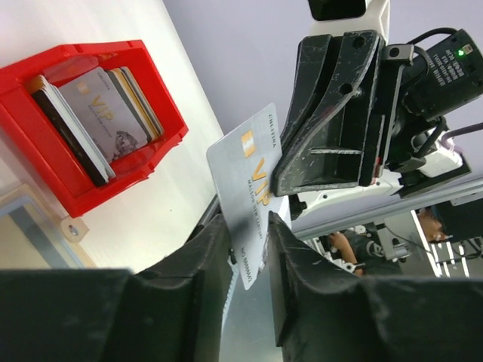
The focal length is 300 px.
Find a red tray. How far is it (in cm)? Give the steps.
Position in the image: (63, 63)
Edge pixels: (53, 48), (125, 188)
Apparent size = sqrt((125 - 53)**2 + (188 - 48)**2) = 157 px
True size ~ 11.9 cm
Depth = focal length * true size / apparent size = 300 * 11.9 / 157 = 22.7 cm
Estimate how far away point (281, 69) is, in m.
0.733
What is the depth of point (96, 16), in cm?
40.6
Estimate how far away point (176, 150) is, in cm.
49.7
